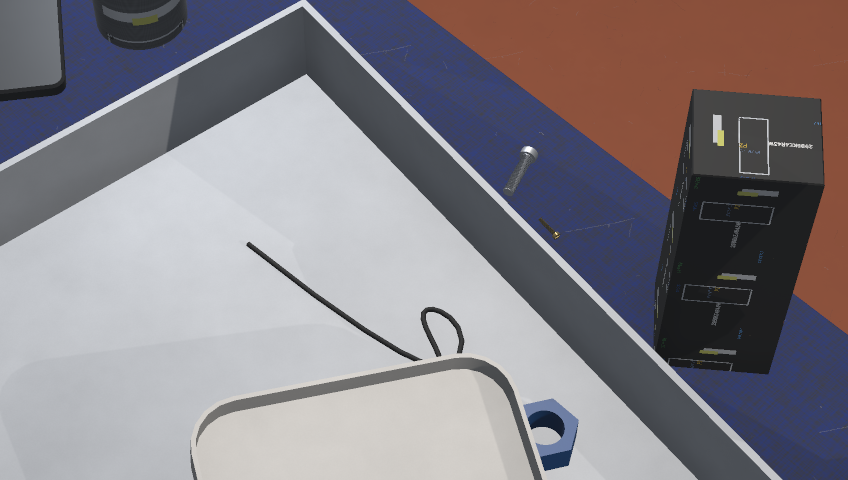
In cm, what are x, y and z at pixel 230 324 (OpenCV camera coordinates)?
(-12.8, 5.6, 126.0)

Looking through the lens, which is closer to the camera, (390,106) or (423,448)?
(423,448)

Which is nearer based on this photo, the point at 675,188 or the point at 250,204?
the point at 675,188

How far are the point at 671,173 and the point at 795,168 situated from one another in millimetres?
1349

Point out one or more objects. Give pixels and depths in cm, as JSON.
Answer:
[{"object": "bolt", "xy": [520, 169], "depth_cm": 133.0}]

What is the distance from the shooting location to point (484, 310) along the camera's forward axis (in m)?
1.268

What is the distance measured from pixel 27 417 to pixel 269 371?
0.157 m

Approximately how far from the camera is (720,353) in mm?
1229

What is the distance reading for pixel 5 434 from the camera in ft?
3.965

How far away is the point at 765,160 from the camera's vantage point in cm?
109.0

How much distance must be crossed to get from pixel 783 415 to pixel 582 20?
141.8 cm

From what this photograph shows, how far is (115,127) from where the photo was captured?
50.68 inches

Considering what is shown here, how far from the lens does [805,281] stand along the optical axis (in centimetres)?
233.6

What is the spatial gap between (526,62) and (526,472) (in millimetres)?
1426

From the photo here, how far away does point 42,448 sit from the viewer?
3.947 ft

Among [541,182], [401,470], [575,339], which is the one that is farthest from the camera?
[541,182]

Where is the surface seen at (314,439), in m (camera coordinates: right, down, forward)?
(-0.067, 0.121, 1.159)

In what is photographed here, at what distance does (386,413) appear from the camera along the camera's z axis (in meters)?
1.174
